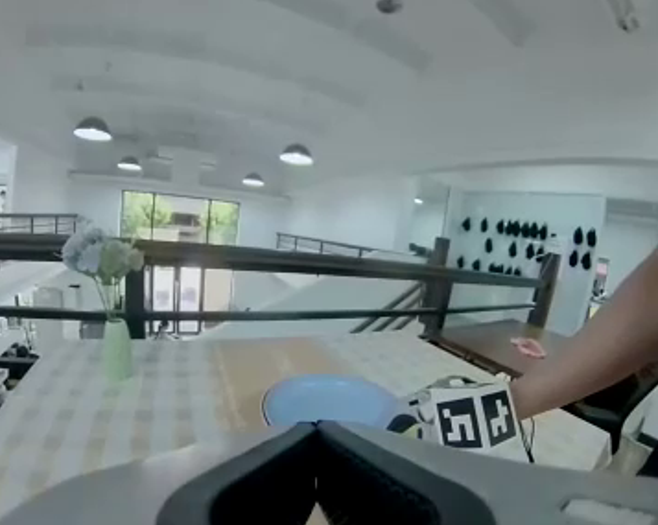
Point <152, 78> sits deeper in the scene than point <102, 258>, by 2.9 meters.
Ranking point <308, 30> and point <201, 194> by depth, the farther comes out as point <201, 194>.
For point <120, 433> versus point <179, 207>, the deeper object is point <179, 207>.
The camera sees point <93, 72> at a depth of 2.9 meters.
